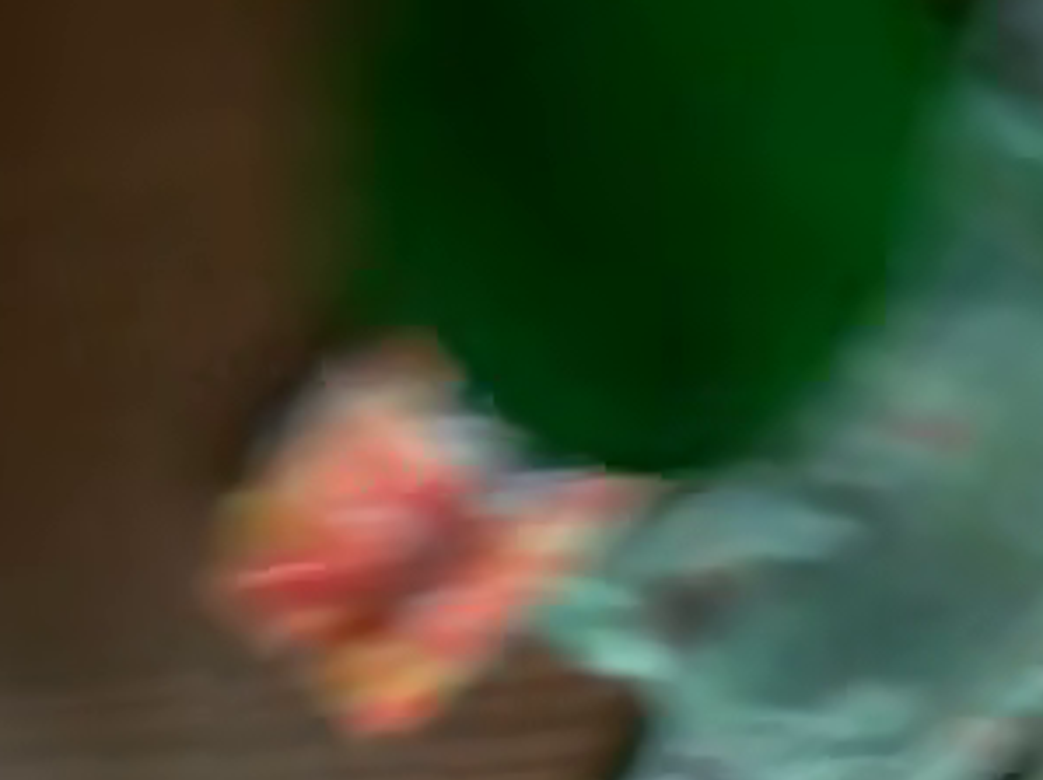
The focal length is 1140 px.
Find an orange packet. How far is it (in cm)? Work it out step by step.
Location: (383, 564)
Endpoints: (292, 417), (513, 627)
Size in pixels = √((513 - 292)² + (627 - 417)²) = 305 px
Actual size ≈ 6.0 cm
Depth = focal length × actual size / size in pixels = 1140 × 6.0 / 305 = 22.4 cm
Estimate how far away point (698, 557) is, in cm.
19.5
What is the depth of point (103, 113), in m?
0.204
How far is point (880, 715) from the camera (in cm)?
17.7
